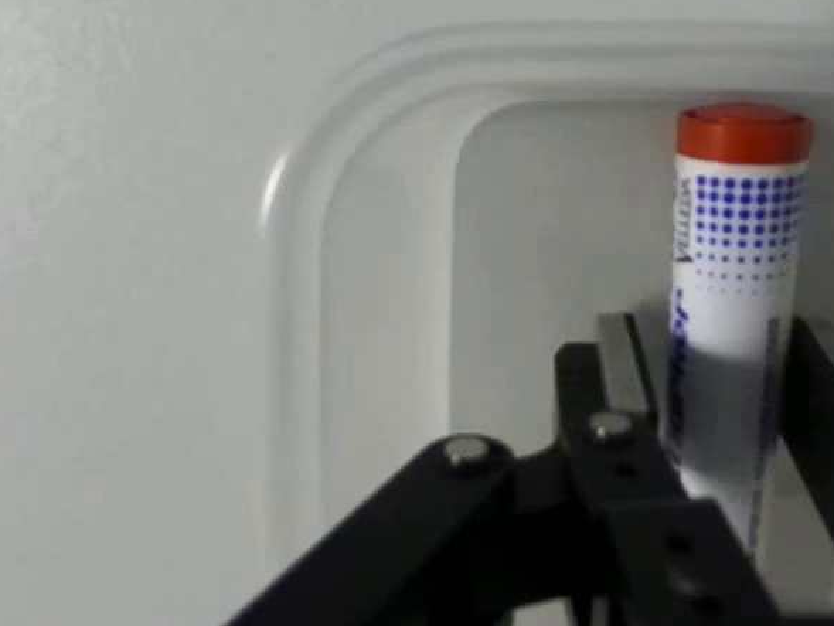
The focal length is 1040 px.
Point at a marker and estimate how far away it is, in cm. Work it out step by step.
Pixel: (741, 139)
Opposite edges: (671, 318), (788, 331)
Size in pixels = sqrt((788 - 671)**2 + (331 - 318)**2) = 118 px
Physical size ~ 1.8 cm
Depth = focal length * physical size / size in pixels = 1040 * 1.8 / 118 = 15.9 cm
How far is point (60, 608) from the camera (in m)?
0.207
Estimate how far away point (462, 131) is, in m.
0.177
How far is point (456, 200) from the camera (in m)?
0.181
